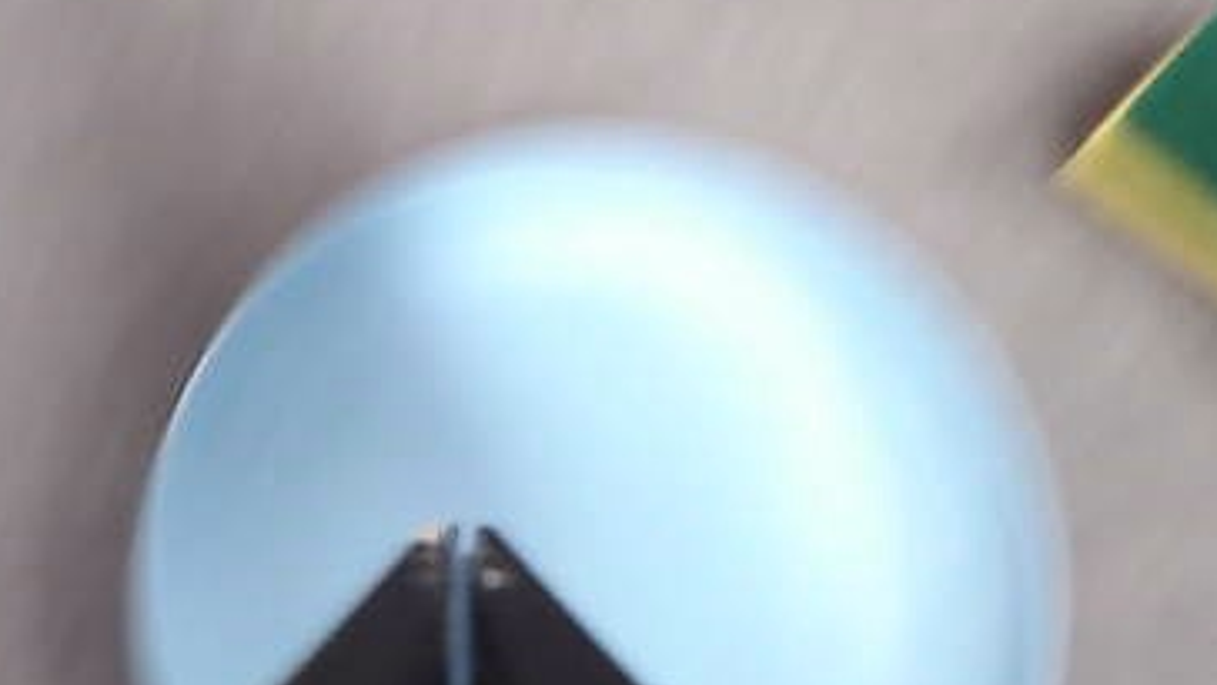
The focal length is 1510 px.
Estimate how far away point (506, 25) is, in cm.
43.2
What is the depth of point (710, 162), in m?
0.412
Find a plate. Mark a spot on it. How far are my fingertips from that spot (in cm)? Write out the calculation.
Where the fingertips would meet: pixel (458, 579), depth ≈ 13.3 cm
Plate: pixel (623, 345), depth ≈ 38.1 cm
Forward = object depth - fingertip depth = 38.1 - 13.3 = 24.8 cm
Right of the fingertips ≈ 4.1 cm
Down from the fingertips ≈ -0.8 cm
Total distance = sqrt(forward^2 + right^2 + down^2) = sqrt(24.8^2 + 4.1^2 + (-0.8)^2) = 25.1 cm
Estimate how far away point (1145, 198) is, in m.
0.402
